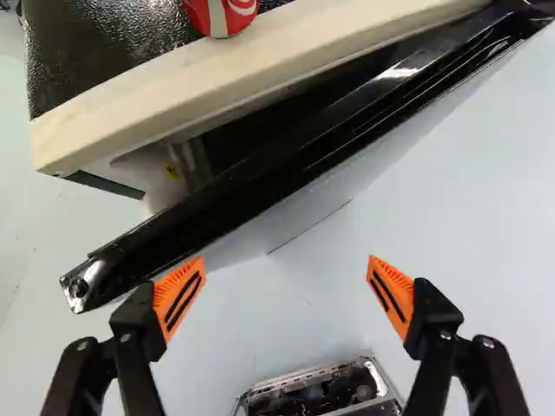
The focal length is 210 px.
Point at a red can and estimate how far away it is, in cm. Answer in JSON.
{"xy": [217, 17], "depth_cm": 14.5}
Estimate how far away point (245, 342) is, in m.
0.890
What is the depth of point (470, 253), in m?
0.857
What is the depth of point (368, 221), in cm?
91.2
